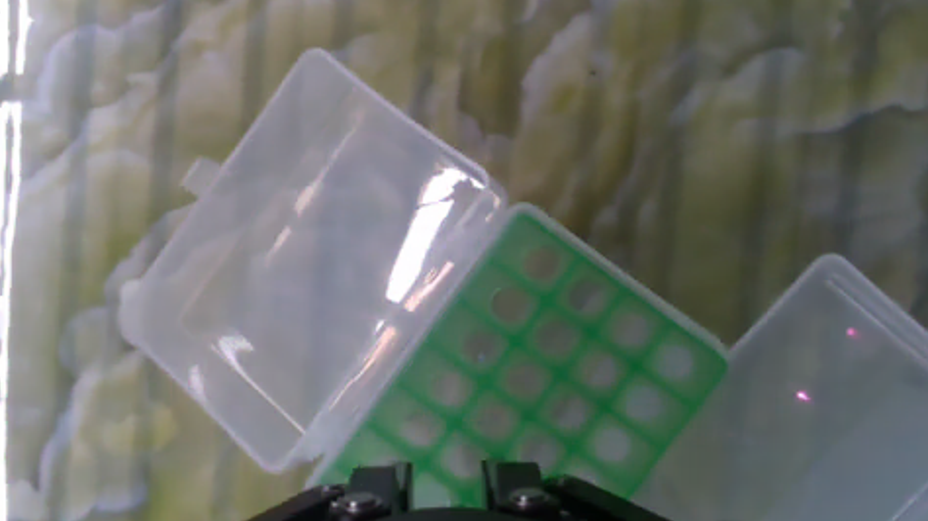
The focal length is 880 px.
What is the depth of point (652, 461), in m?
0.28
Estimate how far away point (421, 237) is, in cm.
41.1
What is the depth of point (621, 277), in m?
0.28
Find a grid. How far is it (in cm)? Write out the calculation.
Location: (560, 377)
Edge pixels: (424, 339), (634, 490)
Apparent span = √((634 − 424)² + (490 − 339)²) = 259 px
Physical span ≈ 8.3 cm
Distance = focal length × physical span ÷ apparent span = 880 × 8.3 ÷ 259 = 28.2 cm
